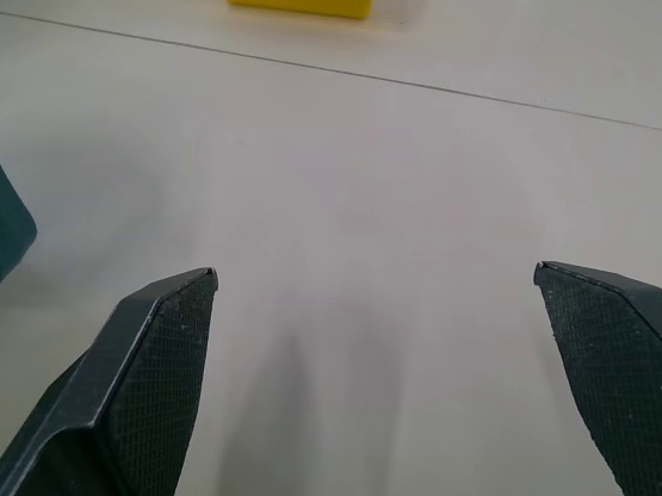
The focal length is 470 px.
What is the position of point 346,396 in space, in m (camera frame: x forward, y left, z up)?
(0.131, -0.004, -0.042)

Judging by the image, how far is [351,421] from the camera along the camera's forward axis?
0.416ft

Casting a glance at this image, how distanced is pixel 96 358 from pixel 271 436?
0.070 meters

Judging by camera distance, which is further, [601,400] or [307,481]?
[307,481]

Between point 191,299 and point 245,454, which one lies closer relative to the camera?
point 191,299

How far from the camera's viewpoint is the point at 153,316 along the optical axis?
0.070 meters

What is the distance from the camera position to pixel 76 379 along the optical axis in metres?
0.060

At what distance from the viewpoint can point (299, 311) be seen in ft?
0.482

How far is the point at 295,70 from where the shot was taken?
26.8 cm

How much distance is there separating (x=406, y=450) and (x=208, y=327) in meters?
0.065

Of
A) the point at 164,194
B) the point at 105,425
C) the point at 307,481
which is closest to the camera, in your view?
the point at 105,425

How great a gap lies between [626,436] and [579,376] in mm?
16

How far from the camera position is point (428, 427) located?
0.127 metres

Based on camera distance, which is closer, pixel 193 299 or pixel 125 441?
pixel 125 441

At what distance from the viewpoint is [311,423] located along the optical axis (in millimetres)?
125

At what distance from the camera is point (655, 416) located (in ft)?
0.211

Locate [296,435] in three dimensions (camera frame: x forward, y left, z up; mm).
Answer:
(123, 9, -50)

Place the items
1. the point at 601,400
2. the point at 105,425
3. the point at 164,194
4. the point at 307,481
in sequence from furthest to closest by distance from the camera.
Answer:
the point at 164,194, the point at 307,481, the point at 601,400, the point at 105,425

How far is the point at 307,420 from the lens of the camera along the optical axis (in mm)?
126

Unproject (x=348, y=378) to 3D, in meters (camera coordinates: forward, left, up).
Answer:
(0.135, -0.005, -0.038)

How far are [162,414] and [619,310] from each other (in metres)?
0.072

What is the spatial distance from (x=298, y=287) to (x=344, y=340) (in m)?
0.023
